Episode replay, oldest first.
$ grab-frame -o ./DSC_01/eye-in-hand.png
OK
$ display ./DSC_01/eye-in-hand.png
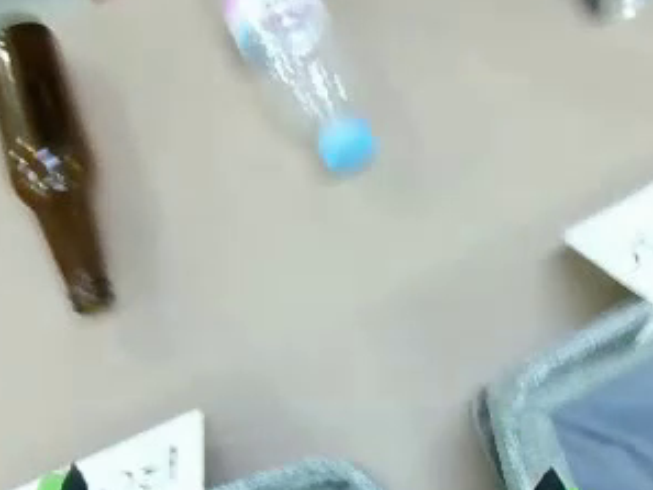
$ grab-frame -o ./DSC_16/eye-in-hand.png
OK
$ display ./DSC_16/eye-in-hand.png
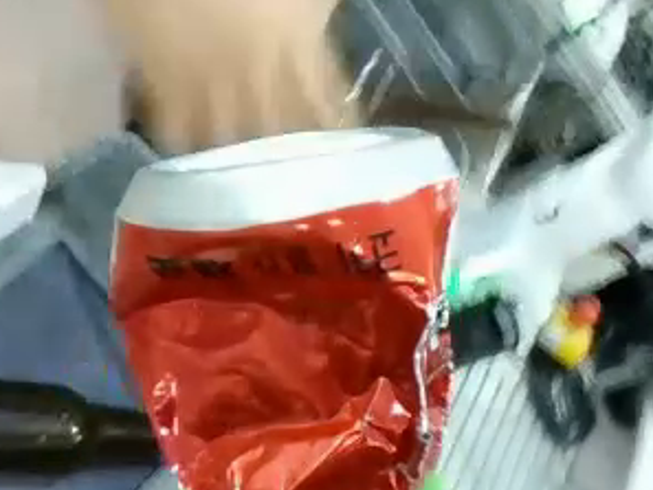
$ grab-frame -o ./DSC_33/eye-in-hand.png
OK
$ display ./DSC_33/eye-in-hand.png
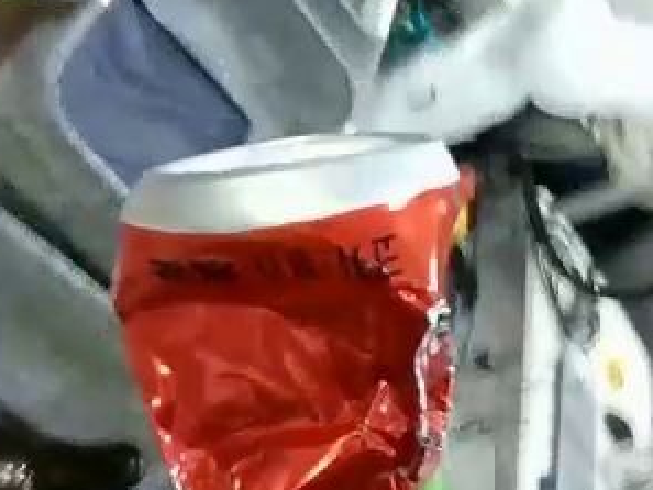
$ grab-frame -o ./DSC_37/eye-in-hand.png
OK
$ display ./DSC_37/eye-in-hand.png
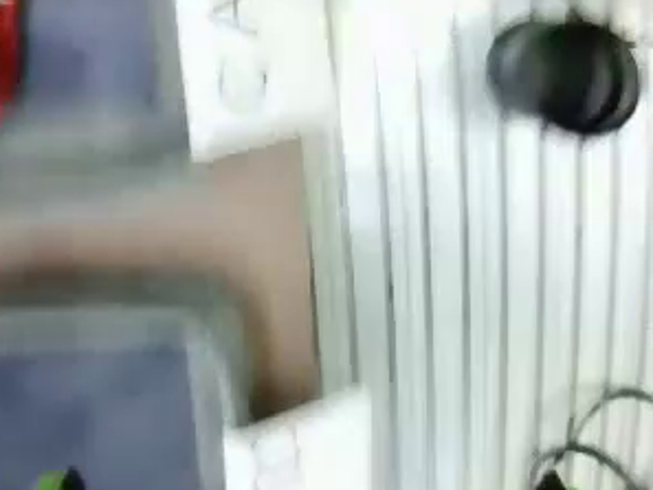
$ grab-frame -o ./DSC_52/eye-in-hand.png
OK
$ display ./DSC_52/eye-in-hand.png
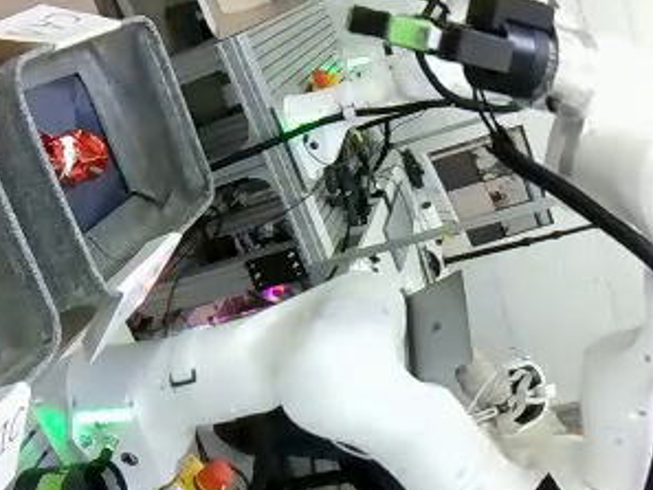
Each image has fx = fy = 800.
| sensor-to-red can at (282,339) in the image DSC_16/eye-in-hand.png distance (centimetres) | 10.9 |
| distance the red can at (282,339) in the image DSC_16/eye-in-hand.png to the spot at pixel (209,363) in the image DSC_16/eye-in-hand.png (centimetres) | 1.1 |
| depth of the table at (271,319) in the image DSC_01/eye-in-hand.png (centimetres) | 44.7 |
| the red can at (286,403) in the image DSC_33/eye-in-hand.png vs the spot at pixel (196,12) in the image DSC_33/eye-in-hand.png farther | spot at pixel (196,12) in the image DSC_33/eye-in-hand.png |
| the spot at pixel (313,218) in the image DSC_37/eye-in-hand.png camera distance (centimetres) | 44.6 |
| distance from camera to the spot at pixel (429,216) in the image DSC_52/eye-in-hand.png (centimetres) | 268.8 |
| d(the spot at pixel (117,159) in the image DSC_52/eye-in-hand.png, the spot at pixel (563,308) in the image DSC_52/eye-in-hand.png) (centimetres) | 285.7 |
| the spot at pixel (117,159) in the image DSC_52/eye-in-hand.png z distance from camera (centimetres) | 78.3 |
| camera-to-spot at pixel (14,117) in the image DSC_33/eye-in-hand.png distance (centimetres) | 40.9 |
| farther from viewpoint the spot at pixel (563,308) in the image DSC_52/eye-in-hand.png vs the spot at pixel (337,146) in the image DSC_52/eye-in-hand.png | spot at pixel (563,308) in the image DSC_52/eye-in-hand.png |
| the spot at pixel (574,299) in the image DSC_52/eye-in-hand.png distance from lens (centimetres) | 331.1 |
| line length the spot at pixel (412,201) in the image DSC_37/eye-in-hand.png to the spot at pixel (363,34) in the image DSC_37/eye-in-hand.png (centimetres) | 9.8 |
